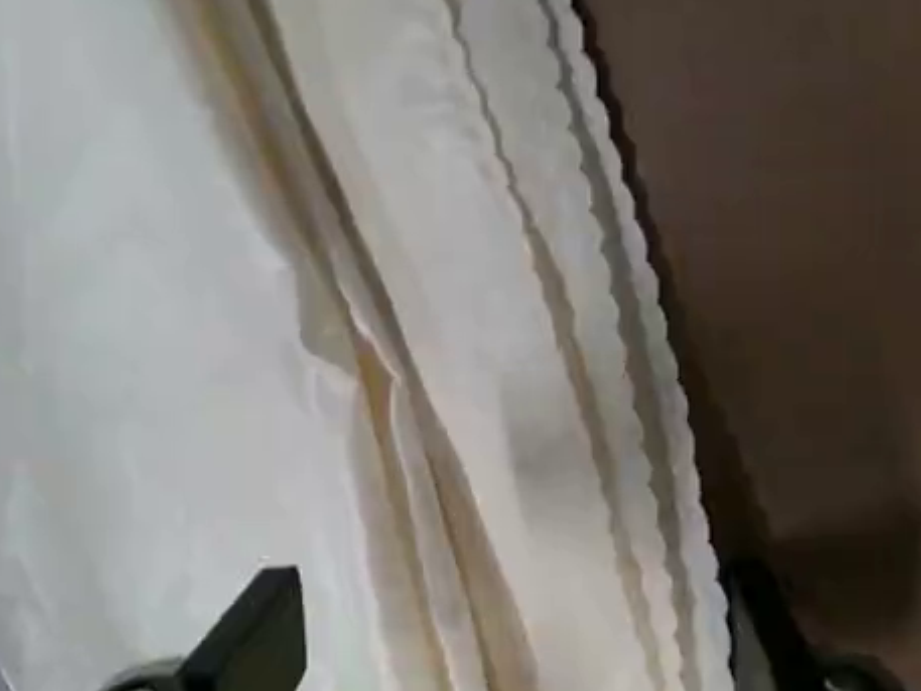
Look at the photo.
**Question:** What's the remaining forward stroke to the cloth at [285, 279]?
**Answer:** roughly 2.5 cm

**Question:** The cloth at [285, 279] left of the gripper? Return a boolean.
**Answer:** true

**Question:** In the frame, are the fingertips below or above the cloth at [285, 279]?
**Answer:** below

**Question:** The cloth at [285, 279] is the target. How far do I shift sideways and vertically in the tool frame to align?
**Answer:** left by 5.3 cm, then up by 5.7 cm

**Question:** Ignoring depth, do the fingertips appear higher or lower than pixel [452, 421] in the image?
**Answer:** lower

